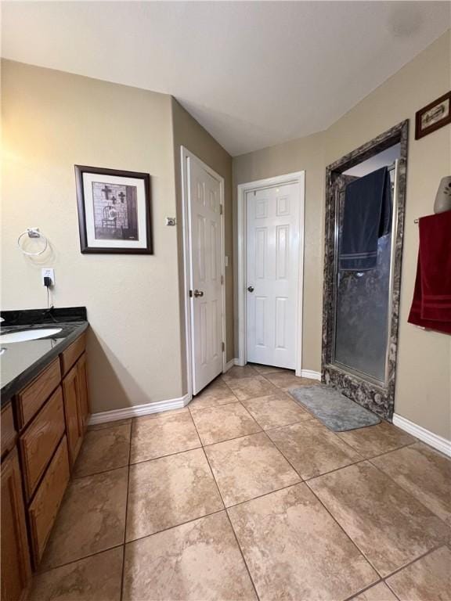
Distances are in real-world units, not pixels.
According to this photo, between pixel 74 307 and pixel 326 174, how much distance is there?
2.42 m

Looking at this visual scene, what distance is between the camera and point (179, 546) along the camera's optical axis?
102cm

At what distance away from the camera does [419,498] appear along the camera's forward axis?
4.01 ft

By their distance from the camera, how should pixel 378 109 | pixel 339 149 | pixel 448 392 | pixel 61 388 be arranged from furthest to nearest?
pixel 339 149, pixel 378 109, pixel 448 392, pixel 61 388

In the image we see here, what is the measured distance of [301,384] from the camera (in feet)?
8.11

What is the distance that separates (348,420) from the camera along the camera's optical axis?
1.86 m

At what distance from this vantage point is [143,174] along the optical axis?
1.80 metres

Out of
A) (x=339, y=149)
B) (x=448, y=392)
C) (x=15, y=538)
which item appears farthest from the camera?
(x=339, y=149)

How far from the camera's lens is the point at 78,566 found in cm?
96

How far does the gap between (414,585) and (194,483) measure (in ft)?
3.11

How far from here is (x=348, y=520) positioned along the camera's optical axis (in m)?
1.11

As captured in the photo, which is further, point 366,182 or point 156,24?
point 366,182

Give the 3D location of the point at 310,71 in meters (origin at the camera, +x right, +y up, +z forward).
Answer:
(0.56, 1.51, 1.64)

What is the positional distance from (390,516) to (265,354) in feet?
5.96

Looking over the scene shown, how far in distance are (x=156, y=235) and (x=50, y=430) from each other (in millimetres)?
1357

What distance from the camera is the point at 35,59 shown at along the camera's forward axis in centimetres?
151

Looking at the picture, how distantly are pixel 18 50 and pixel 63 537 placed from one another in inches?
101

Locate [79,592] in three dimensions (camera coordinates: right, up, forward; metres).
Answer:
(-0.52, -1.03, 0.88)

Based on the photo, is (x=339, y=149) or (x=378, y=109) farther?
(x=339, y=149)

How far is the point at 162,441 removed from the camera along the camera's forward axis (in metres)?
1.66

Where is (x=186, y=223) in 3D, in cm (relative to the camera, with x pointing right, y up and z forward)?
(-32, 63, 203)

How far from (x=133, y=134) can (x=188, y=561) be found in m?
2.41
